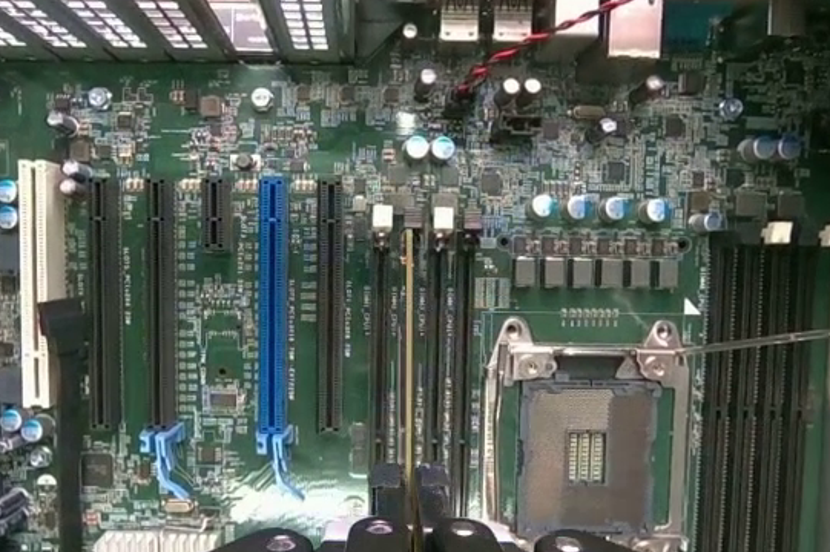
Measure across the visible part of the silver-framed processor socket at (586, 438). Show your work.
Physical size ~ 7.7 cm
Endpoints: (482, 435), (686, 442)
Size in the image = sqrt((686 - 482)**2 + (442 - 435)**2) = 204 px
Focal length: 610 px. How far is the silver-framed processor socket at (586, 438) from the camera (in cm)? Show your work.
Distance from the camera = focal length * physical size / size in the image = 610 * 7.7 / 204 = 23.0 cm
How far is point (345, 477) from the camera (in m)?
0.226
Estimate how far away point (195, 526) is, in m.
0.226
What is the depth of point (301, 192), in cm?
22.0
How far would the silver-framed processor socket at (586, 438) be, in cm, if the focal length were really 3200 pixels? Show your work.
Distance from the camera = focal length * physical size / size in the image = 3200 * 7.7 / 204 = 120.8 cm
